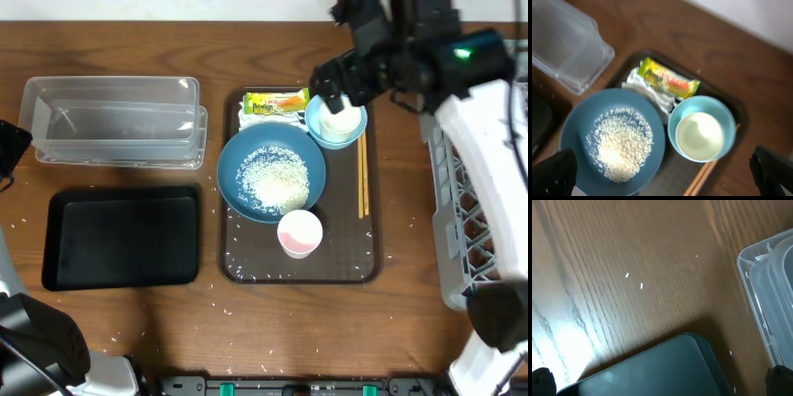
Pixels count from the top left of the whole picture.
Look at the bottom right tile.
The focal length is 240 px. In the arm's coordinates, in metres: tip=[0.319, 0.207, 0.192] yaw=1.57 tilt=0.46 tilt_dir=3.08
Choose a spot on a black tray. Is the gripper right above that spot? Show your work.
Black tray: at (657, 379)
Spot straight below the gripper: (653, 322)
Offset right in the image ≈ 0.005 m
Offset up in the image ≈ -0.068 m
Image right, in the arm's axes = (cos(yaw), sin(yaw)) = (cos(1.57), sin(1.57)) = (0.001, 1.000)
Image up, in the arm's axes = (-sin(yaw), cos(yaw)) = (-1.000, 0.001)
Move = offset right × image right + offset up × image up = 0.005 × (0.001, 1.000) + (-0.068) × (-1.000, 0.001) = (0.068, 0.005) m
Goal = tip + move = (0.319, 0.207) + (0.068, 0.005) = (0.387, 0.212) m
Distance to move = √(0.068² + 0.005²) = 0.068 m
Lined up (within 0.02 m)? 0.068 ≥ 0.02, so no
